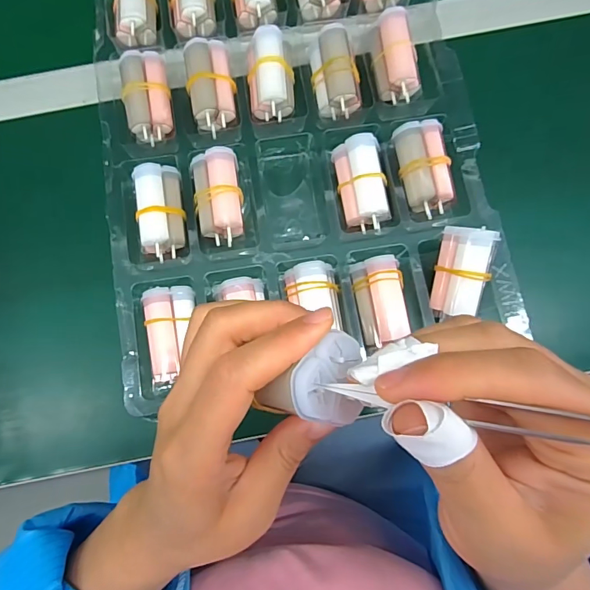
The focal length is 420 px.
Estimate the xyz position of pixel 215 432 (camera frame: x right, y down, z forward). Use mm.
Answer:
(-30, 50, 150)

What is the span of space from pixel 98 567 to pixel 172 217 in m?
0.223

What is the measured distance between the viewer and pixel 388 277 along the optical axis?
0.992 feet

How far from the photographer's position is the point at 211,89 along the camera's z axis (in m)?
0.328

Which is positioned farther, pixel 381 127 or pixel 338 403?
pixel 381 127

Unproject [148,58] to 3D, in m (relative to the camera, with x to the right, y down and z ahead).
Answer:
(-0.118, -0.186, 0.332)

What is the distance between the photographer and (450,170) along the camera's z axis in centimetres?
33.3

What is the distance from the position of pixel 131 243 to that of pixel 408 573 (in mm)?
271

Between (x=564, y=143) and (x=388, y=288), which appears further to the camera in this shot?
(x=564, y=143)

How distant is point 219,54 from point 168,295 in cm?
19.7

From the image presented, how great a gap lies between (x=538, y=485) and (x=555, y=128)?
1.526 feet

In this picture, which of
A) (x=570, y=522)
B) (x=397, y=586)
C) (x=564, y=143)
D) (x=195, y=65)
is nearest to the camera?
(x=570, y=522)

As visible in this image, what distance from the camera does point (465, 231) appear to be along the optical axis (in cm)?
29.7

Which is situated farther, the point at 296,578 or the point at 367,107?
the point at 367,107

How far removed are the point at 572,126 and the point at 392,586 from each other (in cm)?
47.9

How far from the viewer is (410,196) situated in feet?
1.077

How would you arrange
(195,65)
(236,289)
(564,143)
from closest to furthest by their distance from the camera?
(236,289), (195,65), (564,143)

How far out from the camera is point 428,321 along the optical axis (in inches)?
12.13

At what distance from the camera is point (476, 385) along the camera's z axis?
0.126 m

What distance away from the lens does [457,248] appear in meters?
0.300

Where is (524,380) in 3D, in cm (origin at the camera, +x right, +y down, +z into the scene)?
(6.3, 2.4, 12.3)

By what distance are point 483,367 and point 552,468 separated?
4.4cm

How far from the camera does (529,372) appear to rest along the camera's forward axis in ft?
0.406
